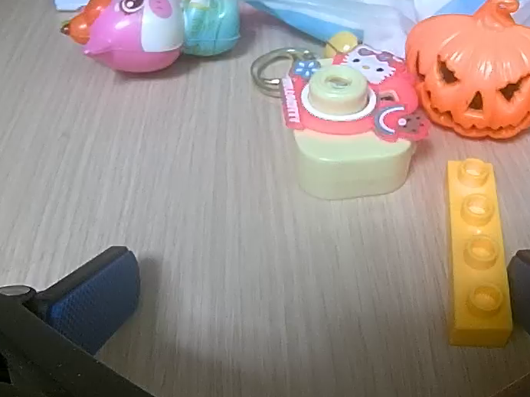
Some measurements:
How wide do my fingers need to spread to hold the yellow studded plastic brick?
1.5 cm
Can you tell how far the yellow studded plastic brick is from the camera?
14.4 cm
